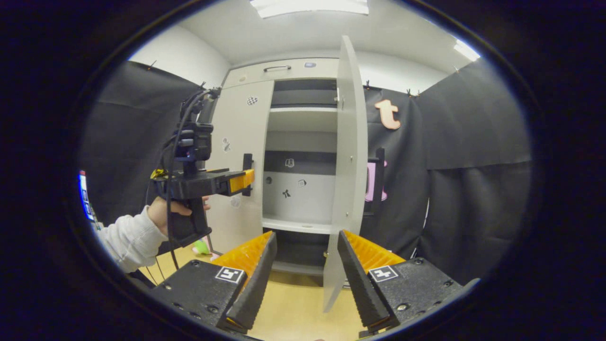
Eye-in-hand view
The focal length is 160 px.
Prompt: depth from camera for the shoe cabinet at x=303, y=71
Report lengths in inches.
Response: 18.0 in

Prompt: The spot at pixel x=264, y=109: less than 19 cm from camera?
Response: No

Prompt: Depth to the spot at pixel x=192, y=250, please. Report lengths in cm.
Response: 54.8 cm

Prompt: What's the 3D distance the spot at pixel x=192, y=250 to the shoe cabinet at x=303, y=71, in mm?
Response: 1087 mm

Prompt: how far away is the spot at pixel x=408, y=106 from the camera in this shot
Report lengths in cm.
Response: 90.4 cm

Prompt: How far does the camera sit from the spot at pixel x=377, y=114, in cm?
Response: 93.3 cm

